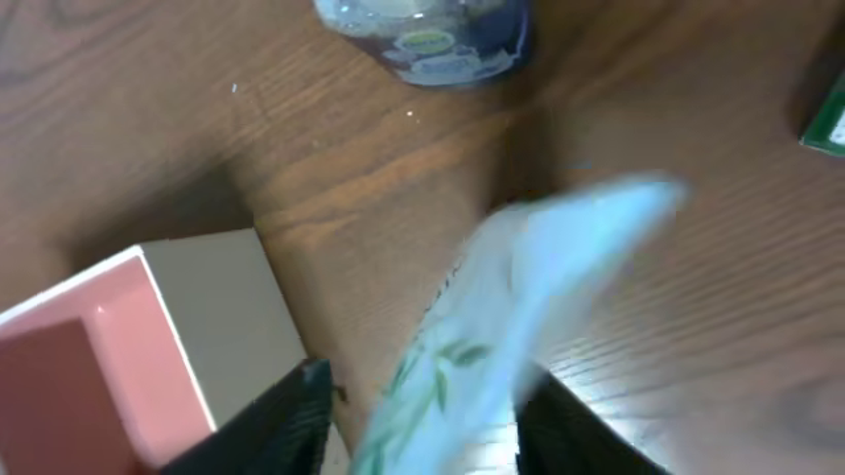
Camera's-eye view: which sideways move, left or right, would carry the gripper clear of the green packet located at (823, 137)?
left
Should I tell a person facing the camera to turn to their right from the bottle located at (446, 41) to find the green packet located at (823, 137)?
no
